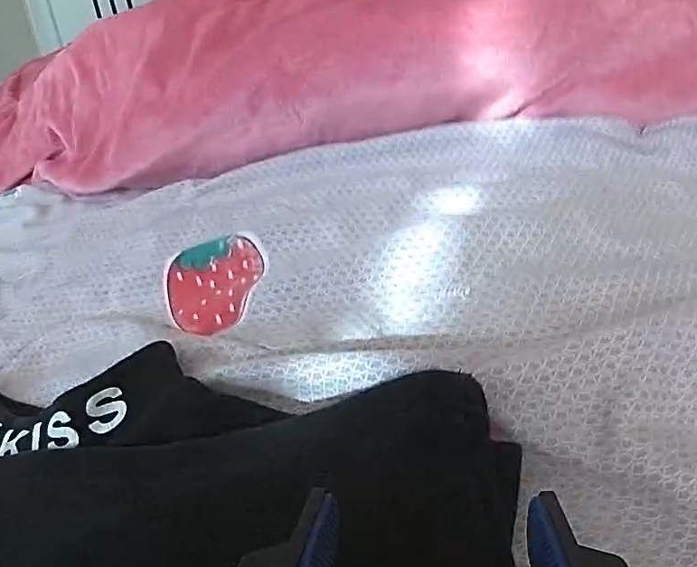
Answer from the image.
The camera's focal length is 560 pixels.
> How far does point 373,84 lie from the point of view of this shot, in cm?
Approximately 34.1 cm.
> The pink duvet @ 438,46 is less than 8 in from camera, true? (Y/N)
N
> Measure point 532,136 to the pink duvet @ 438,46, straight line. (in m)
Approximately 0.083 m.
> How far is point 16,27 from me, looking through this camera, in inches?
It's 103.6 in away.
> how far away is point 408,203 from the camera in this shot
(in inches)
Roughly 11.7 in from the viewpoint.
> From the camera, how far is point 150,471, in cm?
It's 17.9 cm away.
